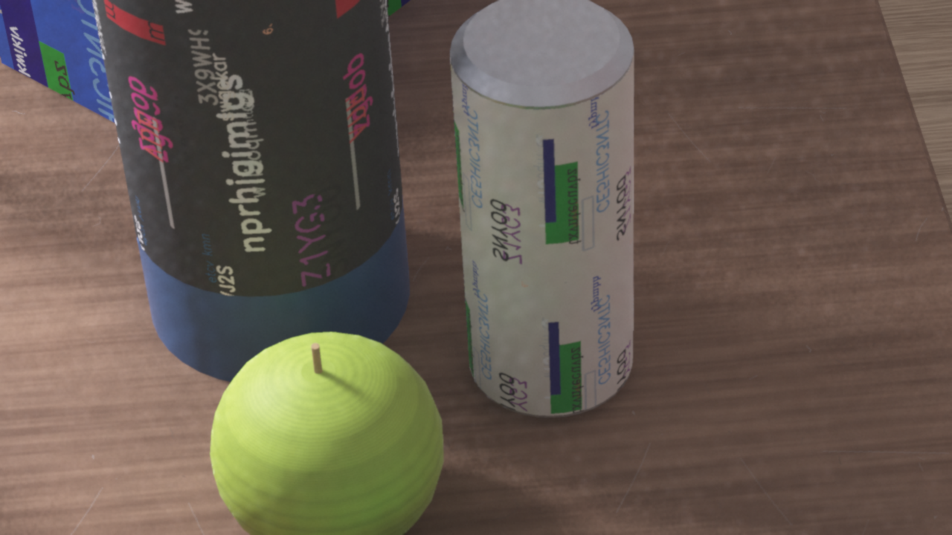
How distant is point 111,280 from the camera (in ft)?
2.679

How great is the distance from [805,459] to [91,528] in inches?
8.74

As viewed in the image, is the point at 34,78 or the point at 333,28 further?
the point at 34,78

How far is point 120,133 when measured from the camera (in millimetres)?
736

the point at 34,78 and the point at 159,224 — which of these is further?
the point at 34,78

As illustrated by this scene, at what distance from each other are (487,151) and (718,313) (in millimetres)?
139

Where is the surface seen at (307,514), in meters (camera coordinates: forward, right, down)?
(0.681, -0.048, 0.071)

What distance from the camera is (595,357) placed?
0.742m

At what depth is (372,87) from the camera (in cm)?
72.3

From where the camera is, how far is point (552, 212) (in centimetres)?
69.6

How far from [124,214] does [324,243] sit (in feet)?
0.417

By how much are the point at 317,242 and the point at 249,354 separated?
0.166 feet

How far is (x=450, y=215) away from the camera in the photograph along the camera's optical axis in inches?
32.84

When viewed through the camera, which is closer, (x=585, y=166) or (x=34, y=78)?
(x=585, y=166)

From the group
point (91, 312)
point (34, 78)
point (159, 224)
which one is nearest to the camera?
point (159, 224)

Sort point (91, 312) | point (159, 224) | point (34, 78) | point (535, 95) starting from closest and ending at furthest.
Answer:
point (535, 95)
point (159, 224)
point (91, 312)
point (34, 78)

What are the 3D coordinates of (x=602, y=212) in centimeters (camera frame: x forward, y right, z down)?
(70.3, 3.7, -1.6)

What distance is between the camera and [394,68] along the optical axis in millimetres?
897

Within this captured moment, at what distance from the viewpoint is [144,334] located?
2.613 ft

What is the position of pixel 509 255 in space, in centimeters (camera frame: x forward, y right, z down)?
(71.1, 1.0, -0.4)

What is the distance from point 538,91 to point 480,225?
58mm

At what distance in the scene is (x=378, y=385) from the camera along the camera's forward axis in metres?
0.689

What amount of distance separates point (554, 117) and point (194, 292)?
148 mm
